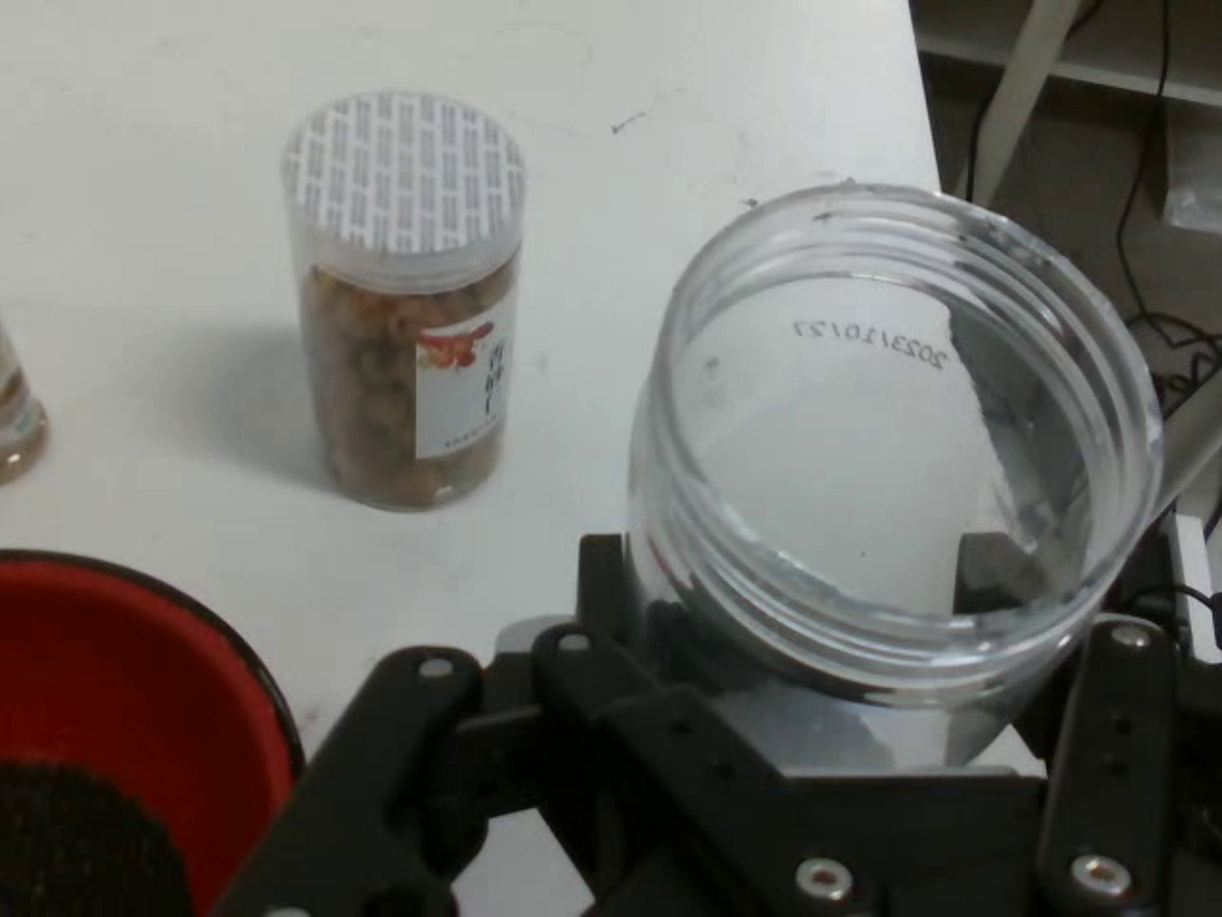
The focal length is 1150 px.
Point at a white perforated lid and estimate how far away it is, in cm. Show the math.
Position in the image: (405, 182)
Edges: (285, 191), (524, 191)
Size in pixels = 524 - 285 = 239 px
Physical size ≈ 6.1 cm
Depth = focal length × physical size / size in pixels = 1150 × 6.1 / 239 = 29.4 cm
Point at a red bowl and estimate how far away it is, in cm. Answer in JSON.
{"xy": [128, 686], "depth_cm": 29.8}
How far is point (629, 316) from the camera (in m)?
0.448
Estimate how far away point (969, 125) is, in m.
1.429
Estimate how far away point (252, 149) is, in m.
0.476
